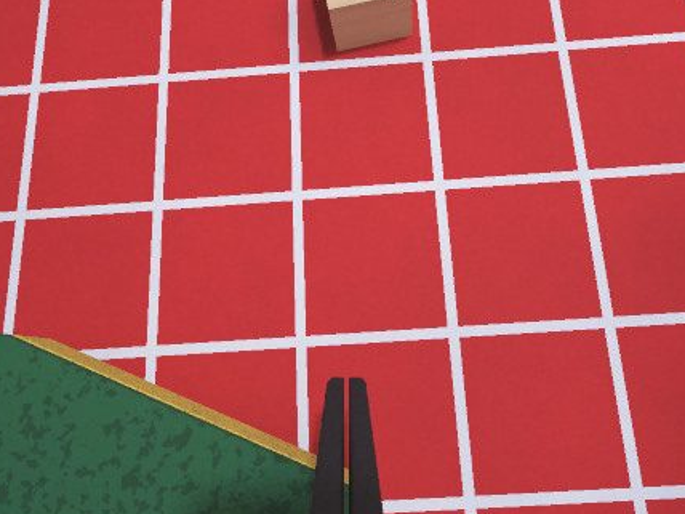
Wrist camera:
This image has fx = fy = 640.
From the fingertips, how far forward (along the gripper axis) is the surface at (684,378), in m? 0.026 m.
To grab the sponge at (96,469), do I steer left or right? Left.
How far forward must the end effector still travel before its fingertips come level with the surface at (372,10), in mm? 102 mm.
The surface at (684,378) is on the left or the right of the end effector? Right.
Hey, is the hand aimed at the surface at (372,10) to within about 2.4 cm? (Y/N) N.
